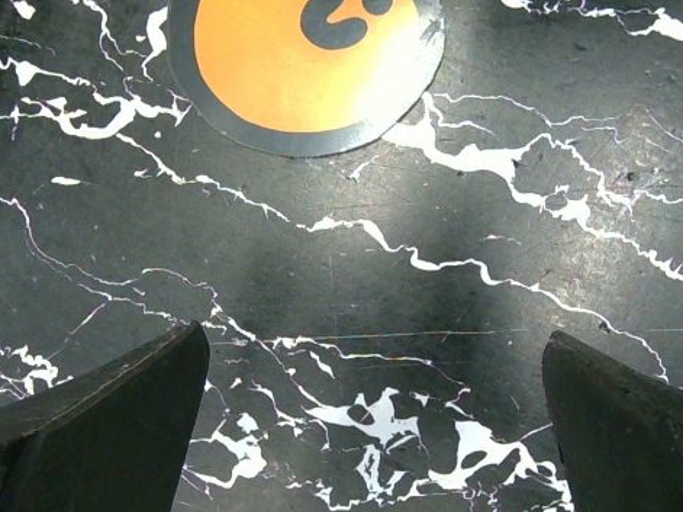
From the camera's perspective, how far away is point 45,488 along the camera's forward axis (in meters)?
0.08

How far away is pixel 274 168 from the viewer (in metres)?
0.20

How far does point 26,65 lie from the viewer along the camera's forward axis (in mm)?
205

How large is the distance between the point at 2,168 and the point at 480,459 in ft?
0.65

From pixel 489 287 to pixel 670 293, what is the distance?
61 millimetres

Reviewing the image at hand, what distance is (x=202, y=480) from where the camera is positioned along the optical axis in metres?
0.21

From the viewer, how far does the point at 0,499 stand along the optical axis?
0.07 m

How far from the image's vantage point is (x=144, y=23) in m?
0.20

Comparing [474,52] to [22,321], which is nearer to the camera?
[474,52]

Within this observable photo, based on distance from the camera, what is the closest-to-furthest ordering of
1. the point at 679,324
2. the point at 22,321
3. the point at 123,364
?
the point at 123,364 → the point at 679,324 → the point at 22,321

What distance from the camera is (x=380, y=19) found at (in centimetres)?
18.7

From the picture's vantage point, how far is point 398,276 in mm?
195

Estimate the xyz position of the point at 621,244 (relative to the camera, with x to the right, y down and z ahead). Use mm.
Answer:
(93, -4, 184)

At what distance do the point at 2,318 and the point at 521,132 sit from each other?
197 mm

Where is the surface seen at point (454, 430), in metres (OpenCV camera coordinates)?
(0.040, 0.062, 0.197)

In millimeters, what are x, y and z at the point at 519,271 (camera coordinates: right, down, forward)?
(60, 5, 189)

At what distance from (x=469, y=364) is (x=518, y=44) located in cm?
10.8

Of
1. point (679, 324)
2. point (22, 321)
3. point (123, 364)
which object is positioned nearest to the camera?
point (123, 364)

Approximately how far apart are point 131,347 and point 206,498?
63 millimetres

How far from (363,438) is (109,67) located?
0.514ft

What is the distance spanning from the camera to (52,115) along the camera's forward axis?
0.674 ft

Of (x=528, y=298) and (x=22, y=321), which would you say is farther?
(x=22, y=321)
